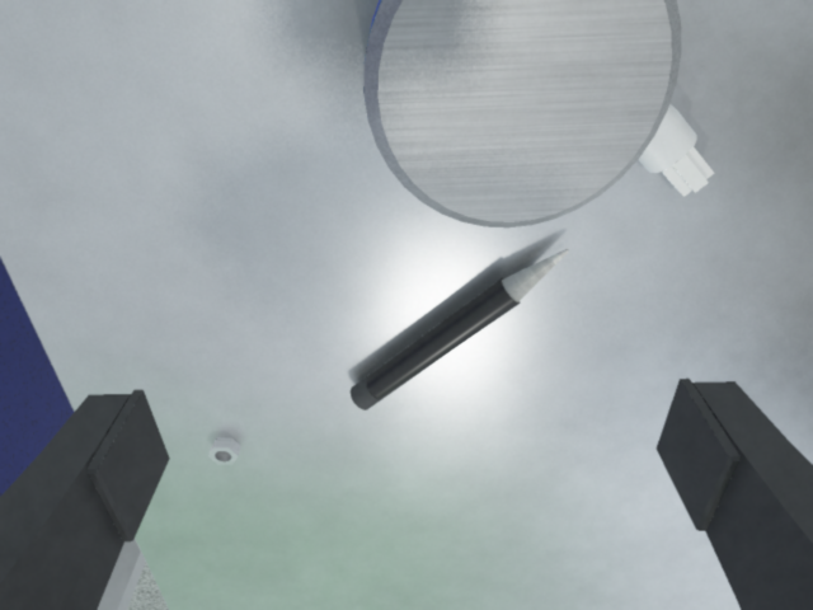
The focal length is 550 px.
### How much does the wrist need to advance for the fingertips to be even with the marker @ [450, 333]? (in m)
The marker @ [450, 333]: 0.117 metres.

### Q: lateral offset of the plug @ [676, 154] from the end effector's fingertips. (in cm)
It comes to 8.8 centimetres to the right.

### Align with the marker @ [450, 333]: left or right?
Right!

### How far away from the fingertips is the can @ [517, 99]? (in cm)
Looks like 9.9 centimetres.

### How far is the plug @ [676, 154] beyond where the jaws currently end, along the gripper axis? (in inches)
Still 4.5 inches.

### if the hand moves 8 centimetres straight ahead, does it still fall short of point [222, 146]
Yes.

